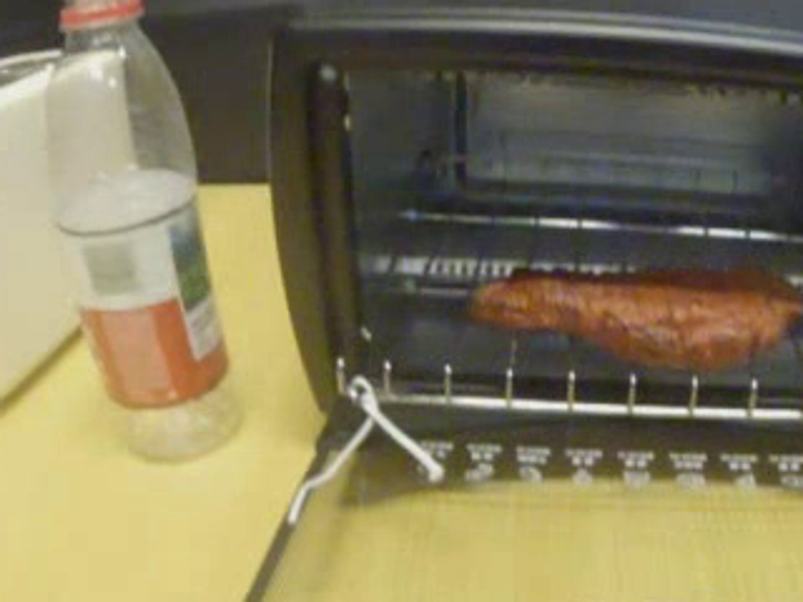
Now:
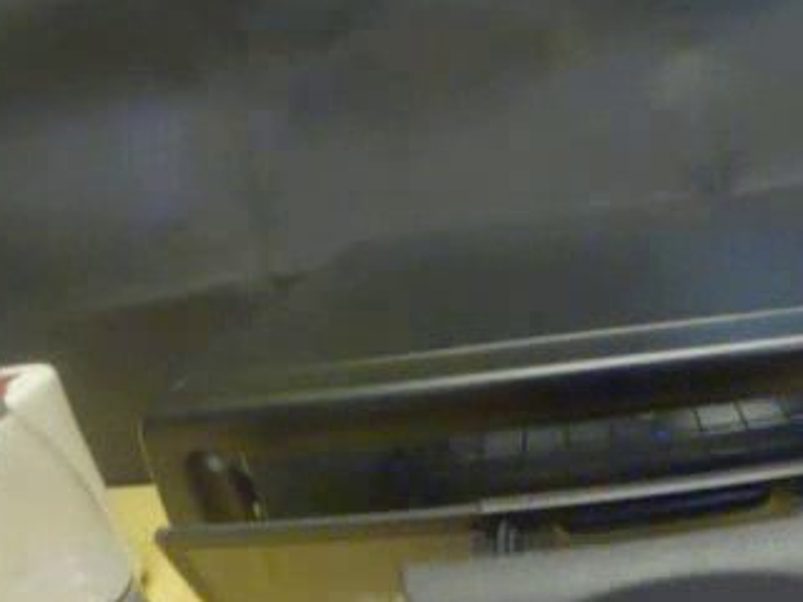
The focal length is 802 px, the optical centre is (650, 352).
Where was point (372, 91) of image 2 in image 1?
out of view
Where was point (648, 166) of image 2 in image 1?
out of view
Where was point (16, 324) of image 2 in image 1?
hidden
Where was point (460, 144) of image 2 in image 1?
out of view
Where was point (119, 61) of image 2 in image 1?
out of view
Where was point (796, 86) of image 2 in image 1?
out of view
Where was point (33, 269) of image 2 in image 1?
out of view
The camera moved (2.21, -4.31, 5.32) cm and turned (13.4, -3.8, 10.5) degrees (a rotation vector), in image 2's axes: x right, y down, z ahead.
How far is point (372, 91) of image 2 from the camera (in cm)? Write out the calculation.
Match in image 1: out of view, so can't triangulate
Depth ≈ 53.9 cm
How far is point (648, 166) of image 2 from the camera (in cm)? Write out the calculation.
Match in image 1: out of view, so can't triangulate
Depth ≈ 58.4 cm
